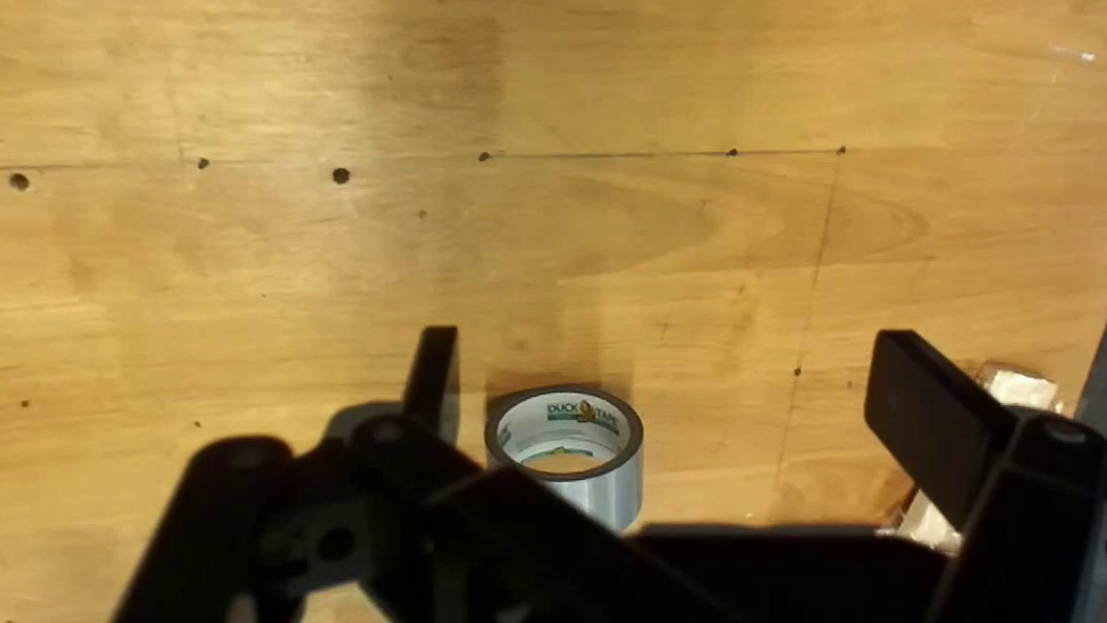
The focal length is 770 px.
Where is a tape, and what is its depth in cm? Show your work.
Pixel: (566, 424)
Edge pixels: (500, 403), (642, 478)
Size in the image = sqrt((642 - 500)^2 + (478 - 403)^2) = 161 px
True size ≈ 9.9 cm
Depth = focal length * true size / size in the image = 770 * 9.9 / 161 = 47.3 cm
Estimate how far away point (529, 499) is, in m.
0.093
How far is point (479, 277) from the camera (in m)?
0.456
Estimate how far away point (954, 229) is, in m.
0.492
